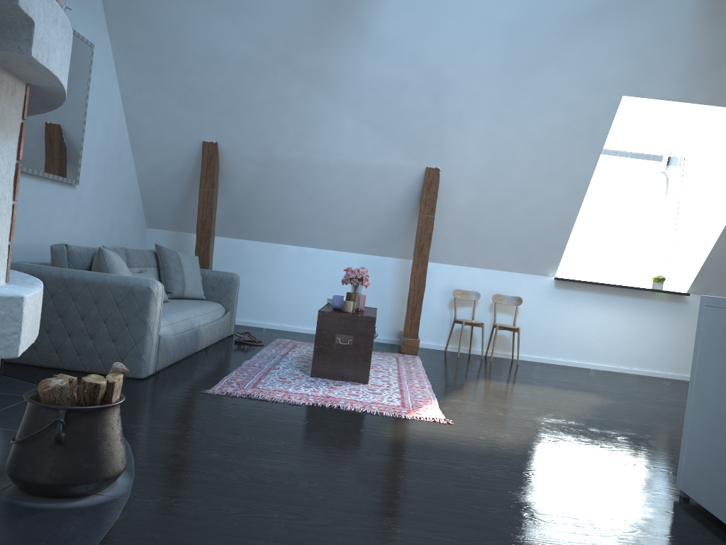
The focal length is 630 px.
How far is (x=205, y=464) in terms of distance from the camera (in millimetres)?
2536

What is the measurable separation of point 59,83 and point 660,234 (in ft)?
76.1

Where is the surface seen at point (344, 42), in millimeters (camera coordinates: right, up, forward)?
(-162, 1980, 5429)

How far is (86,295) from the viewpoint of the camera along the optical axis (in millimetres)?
3829

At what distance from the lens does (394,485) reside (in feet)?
8.41

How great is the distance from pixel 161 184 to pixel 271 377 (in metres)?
3.16

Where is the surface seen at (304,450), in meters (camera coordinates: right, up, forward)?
(-0.27, -0.81, 2.87)

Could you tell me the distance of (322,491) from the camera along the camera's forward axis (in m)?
2.40

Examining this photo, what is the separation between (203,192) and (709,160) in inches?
211

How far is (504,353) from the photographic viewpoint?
22.8ft

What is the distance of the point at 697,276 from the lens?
22.1ft

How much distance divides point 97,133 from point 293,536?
15.4 feet

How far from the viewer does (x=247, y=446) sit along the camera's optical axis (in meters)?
2.82

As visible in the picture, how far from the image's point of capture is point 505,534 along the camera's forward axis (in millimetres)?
2204

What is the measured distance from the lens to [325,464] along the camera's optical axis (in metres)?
2.71

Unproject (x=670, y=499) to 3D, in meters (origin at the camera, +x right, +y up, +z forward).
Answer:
(1.37, -1.01, 2.81)

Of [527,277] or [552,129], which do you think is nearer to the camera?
[552,129]

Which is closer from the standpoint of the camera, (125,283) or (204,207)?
(125,283)

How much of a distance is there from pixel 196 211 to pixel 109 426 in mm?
4906

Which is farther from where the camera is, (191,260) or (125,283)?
(191,260)

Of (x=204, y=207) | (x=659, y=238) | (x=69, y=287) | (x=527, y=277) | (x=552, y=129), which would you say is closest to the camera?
(x=69, y=287)

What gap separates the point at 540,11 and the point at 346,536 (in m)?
4.51

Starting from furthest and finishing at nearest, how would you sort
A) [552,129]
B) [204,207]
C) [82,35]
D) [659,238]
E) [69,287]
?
1. [659,238]
2. [204,207]
3. [552,129]
4. [82,35]
5. [69,287]
